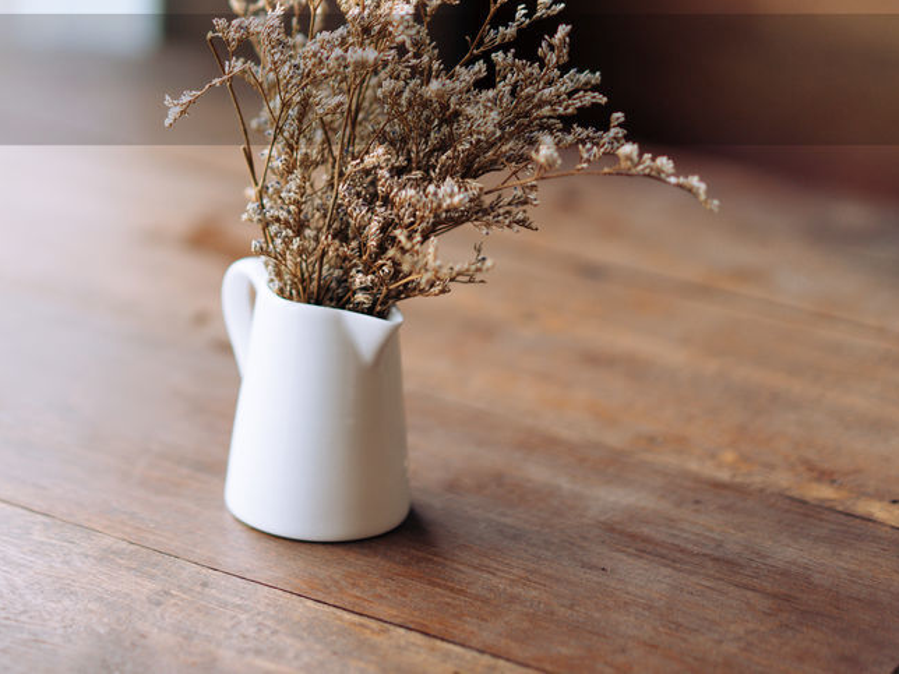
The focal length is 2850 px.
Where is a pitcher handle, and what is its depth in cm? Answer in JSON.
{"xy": [242, 304], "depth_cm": 95.4}
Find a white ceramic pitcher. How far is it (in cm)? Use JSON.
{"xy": [313, 415], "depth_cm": 92.6}
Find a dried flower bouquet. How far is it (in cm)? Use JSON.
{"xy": [387, 84], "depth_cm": 89.2}
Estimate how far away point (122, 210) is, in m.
1.25
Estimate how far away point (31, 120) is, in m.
1.38
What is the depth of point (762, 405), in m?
1.06
